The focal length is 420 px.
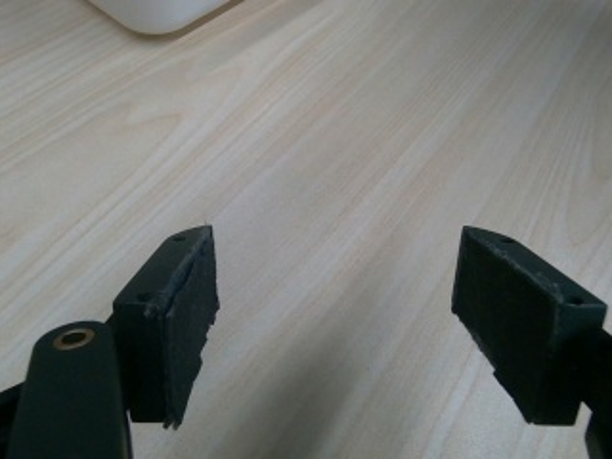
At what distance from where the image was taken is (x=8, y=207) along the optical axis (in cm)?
15.3

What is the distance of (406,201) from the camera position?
0.17 metres

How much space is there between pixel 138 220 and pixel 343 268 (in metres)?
0.08

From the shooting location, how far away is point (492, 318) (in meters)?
0.09

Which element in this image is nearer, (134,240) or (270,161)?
(134,240)

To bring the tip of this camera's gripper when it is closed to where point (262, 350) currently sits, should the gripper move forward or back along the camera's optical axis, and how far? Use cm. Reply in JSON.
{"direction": "forward", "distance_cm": 2.4}

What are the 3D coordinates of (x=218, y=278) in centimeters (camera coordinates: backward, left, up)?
(-14.9, 3.1, -1.7)

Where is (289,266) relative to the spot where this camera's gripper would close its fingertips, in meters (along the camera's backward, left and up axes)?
(-0.040, 0.014, -0.006)

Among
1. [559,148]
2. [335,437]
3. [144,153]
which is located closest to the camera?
[335,437]

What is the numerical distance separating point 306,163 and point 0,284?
121 mm

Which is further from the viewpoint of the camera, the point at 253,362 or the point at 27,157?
the point at 27,157

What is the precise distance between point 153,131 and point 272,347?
0.11 metres

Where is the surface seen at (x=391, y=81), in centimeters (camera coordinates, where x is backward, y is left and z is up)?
(-20.9, -4.3, 7.5)

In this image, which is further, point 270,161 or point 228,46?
point 228,46

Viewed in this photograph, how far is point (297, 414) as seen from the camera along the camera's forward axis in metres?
0.13

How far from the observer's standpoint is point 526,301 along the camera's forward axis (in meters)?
0.08

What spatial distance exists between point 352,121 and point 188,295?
5.41 inches

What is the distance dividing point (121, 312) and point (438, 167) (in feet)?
0.50

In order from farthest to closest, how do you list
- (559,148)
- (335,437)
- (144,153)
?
(559,148) > (144,153) > (335,437)

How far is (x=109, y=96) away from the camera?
7.28 inches

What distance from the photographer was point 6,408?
0.06m

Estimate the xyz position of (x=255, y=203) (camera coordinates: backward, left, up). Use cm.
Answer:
(-16.5, 2.0, 1.0)

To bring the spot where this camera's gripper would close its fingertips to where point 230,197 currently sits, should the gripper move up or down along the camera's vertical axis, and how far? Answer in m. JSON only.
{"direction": "up", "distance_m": 0.020}

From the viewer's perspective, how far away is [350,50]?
0.714 ft

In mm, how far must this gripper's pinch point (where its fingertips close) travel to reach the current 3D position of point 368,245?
51

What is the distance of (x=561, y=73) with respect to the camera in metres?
0.23

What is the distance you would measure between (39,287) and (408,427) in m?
0.13
